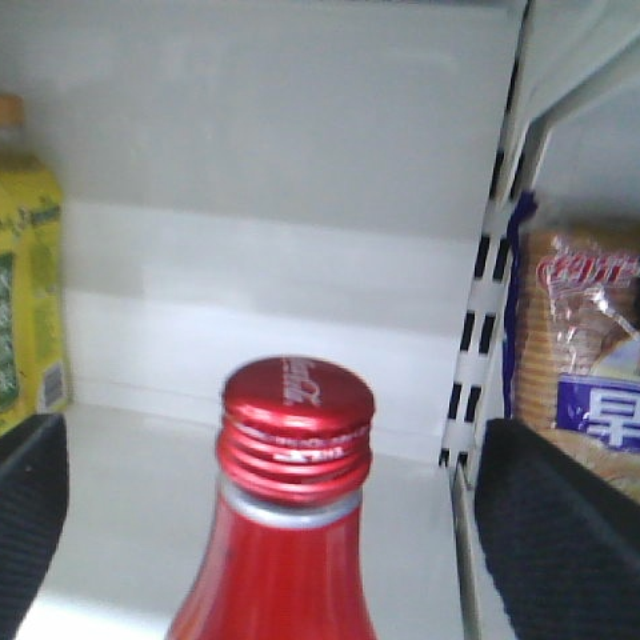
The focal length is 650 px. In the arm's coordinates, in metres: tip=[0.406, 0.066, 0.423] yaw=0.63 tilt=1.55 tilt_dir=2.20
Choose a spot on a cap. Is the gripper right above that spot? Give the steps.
Cap: pixel (299, 420)
Where the gripper would land: (280, 461)
Gap right in the image ≈ 0.001 m
Gap up in the image ≈ -0.012 m (measured in the arm's xy plane; from this camera angle, the point appears above the landing spot)
Image right, in the arm's axes = (cos(yaw), sin(yaw)) = (cos(0.63), sin(0.63)) = (0.808, 0.589)
Image up, in the arm's axes = (-sin(yaw), cos(yaw)) = (-0.589, 0.808)
Move = gap right × image right + gap up × image up = 0.001 × (0.808, 0.589) + (-0.012) × (-0.589, 0.808) = (0.008, -0.009) m
Target = tip + move = (0.406, 0.066) + (0.008, -0.009) = (0.414, 0.057) m
Length of the move = √(0.008² + (-0.009)²) = 0.012 m
Lined up (within 0.02 m)? 0.012 < 0.02, so yes
